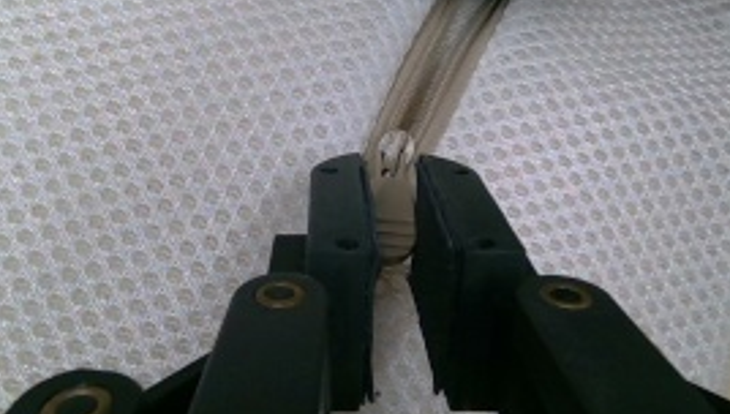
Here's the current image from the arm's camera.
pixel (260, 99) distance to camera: 4.8 in
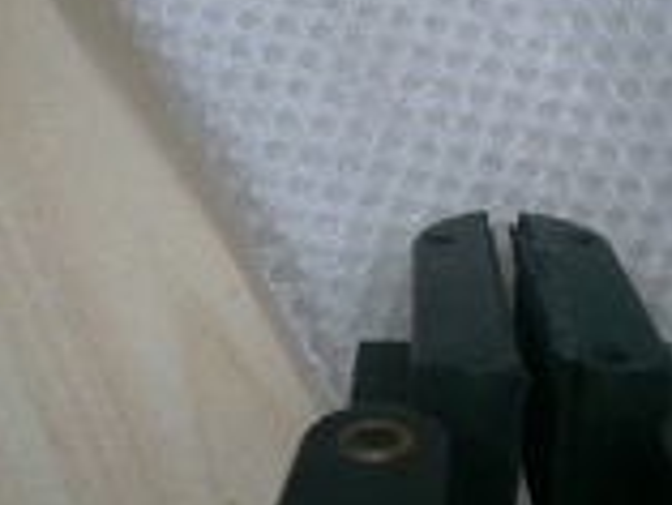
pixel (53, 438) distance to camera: 4.7 in
